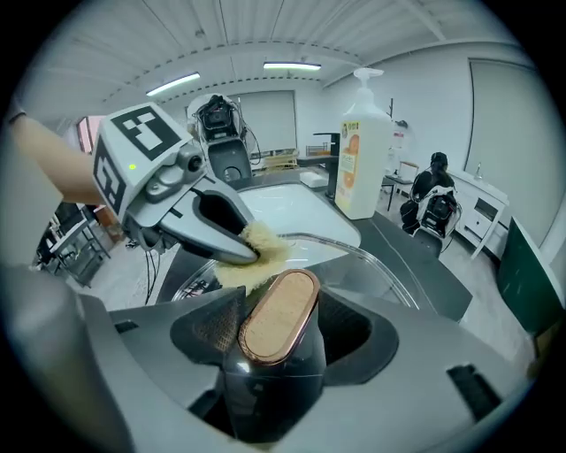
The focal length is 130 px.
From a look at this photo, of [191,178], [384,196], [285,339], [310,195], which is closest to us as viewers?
[285,339]

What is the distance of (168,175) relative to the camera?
9.2 cm

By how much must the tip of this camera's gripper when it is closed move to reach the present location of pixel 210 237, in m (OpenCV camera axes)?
(-0.060, -0.040, 0.008)

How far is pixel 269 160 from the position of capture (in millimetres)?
4087

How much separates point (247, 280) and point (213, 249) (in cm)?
5.0

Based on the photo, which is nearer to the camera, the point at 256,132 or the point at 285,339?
the point at 285,339

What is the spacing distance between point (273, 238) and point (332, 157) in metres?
0.294

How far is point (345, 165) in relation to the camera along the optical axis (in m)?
0.257

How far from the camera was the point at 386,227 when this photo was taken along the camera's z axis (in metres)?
0.248

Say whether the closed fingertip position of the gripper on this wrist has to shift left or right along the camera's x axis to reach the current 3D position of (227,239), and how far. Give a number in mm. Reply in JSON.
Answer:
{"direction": "left", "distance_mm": 47}

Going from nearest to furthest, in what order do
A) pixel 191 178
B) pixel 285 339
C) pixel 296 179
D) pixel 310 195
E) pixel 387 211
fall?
pixel 285 339 < pixel 191 178 < pixel 310 195 < pixel 296 179 < pixel 387 211

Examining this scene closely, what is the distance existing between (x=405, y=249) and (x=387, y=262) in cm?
5.8

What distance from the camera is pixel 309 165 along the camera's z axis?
30.7 cm

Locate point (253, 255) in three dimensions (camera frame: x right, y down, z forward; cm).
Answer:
(-3.1, 3.4, 13.8)

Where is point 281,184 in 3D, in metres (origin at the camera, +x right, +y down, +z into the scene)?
(-0.005, -0.170, 0.567)

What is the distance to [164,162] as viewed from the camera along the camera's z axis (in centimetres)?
8.7

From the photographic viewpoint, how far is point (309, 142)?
14.131ft

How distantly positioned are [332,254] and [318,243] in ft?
0.104

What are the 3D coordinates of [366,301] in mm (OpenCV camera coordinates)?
(52, 48, 68)

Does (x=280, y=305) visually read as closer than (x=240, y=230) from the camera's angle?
Yes

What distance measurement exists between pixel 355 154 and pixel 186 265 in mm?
377

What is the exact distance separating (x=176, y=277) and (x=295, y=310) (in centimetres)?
22.0

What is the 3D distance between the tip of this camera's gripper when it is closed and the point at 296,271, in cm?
2.4

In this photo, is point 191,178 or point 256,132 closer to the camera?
point 191,178

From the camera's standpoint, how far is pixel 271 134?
408.3 cm

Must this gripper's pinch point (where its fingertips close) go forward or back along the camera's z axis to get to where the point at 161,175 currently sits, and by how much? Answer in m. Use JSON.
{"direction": "back", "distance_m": 0.020}

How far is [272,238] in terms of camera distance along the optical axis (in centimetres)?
13.9
